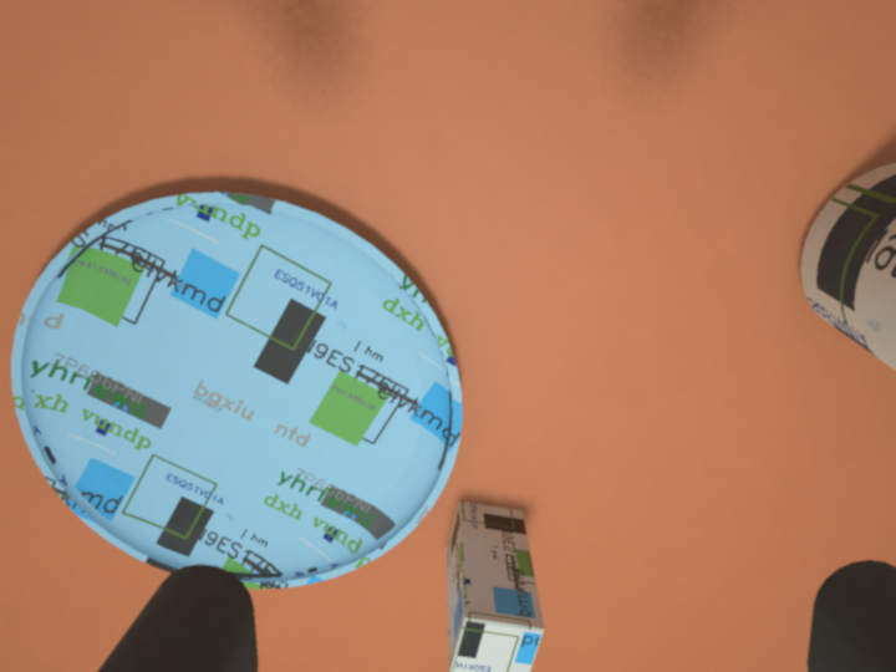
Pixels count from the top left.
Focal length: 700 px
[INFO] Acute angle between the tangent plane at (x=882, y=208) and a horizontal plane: 90 deg
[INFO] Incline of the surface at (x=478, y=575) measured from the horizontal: 90 deg
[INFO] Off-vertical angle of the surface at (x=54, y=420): 63 deg
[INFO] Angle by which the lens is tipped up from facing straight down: 22 deg
